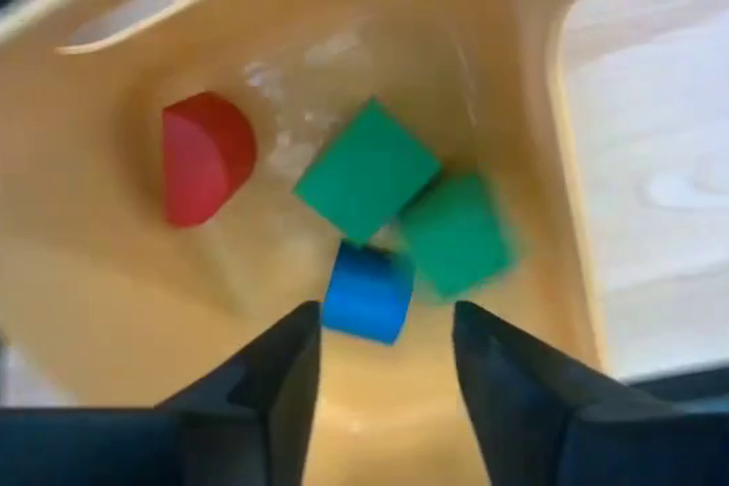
Is the gripper to the left or right of the yellow bin @ (80,324) in the image? Answer in JSON. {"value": "right"}
With fingertips that can travel 5.5 centimeters in a straight line, would the gripper manage to reach the blue block @ (369,293)? Answer in JSON. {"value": true}
